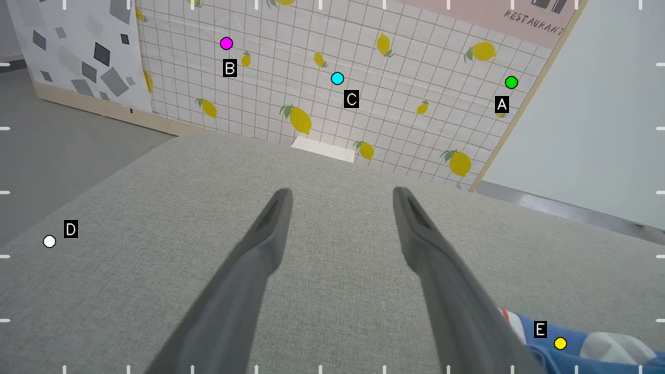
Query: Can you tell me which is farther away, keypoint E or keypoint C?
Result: keypoint C
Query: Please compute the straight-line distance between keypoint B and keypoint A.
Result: about 90 cm
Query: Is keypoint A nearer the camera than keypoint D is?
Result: no
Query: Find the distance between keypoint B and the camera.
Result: about 81 cm
